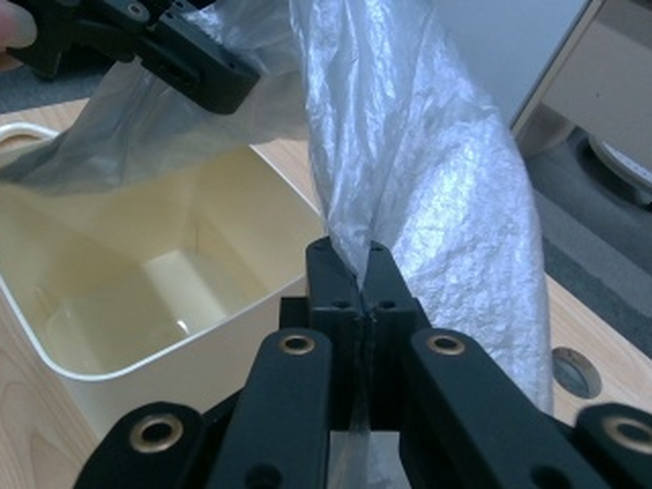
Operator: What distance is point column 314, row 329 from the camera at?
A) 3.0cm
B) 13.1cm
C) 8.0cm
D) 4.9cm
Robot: C) 8.0cm
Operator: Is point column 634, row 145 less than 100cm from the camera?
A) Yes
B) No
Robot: B) No
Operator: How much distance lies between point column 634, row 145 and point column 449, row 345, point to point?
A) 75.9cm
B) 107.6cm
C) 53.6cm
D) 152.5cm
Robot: D) 152.5cm
